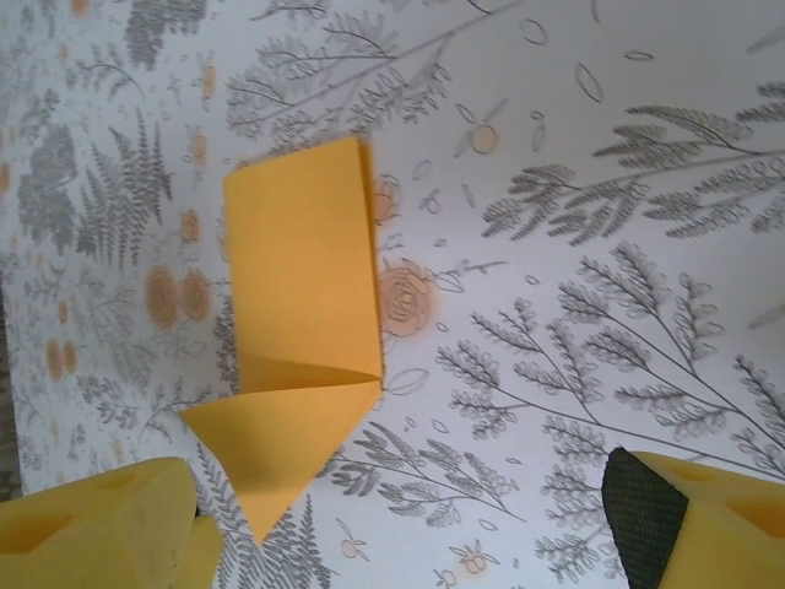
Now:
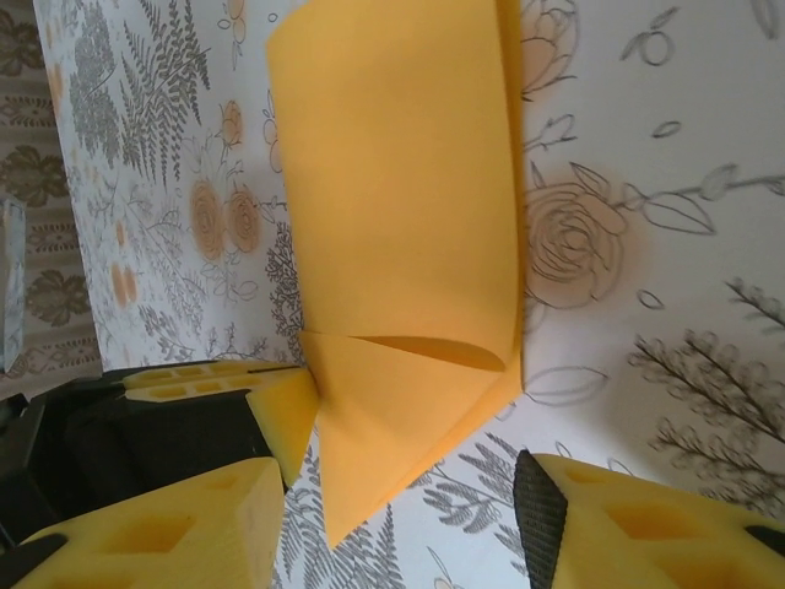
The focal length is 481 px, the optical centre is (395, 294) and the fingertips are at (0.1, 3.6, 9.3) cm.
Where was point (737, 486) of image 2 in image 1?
[486, 419]
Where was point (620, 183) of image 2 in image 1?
[423, 268]
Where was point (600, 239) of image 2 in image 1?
[417, 297]
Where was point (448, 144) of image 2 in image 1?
[338, 247]
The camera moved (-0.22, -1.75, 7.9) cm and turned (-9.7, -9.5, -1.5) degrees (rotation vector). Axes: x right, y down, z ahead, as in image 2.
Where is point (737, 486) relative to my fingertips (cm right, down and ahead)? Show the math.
Match in image 1: (486, 419)
Lens distortion: small
Corrected for the turn = (486, 419) rotated by (9.7, 9.5, 1.5) degrees = (566, 342)
Shift in x = 566 - 737 = -171 px
Pixels from centre = 566 - 395 = 171 px
Depth = (focal length × move right - pixels from centre × move ahead) / shift = (481 × (-0.22) - 171 × 7.9) / (-171) = (-105.82 - 1350.9) / (-171) = -1456.72 / (-171) = 8.5 cm
Right of the camera ≈ 6.2 cm
Down from the camera ≈ 3.5 cm
Offset = (right, down, depth) - fingertips = (6.2, 3.5, 8.5) - (0.1, 3.6, 9.3) = (6.1, -0.1, -0.8) cm
Would closing now pinch that exact spot? no
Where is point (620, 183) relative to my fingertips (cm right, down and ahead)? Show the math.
Match in image 1: (423, 268)
Lens distortion: small
Corrected for the turn = (423, 268) rotated by (9.7, 9.5, 1.5) degrees = (508, 185)
Shift in x = 508 - 620 = -112 px
Pixels from centre = 508 - 395 = 113 px
Depth = (focal length × move right - pixels from centre × move ahead) / shift = (481 × (-0.22) - 113 × 7.9) / (-112) = (-105.82 - 892.7) / (-112) = -998.52 / (-112) = 8.9 cm
Right of the camera = (x - centre x) × depth / focal length = (620 - 395) × 8.9 / 481 = 4.2 cm
Down from the camera = (y - centre y) × depth / focal length = (183 - 294) × 8.9 / 481 = -2.1 cm
Offset = (right, down, depth) - fingertips = (4.2, -2.1, 8.9) - (0.1, 3.6, 9.3) = (4.1, -5.7, -0.4) cm
Would closing now pinch that exact spot? no
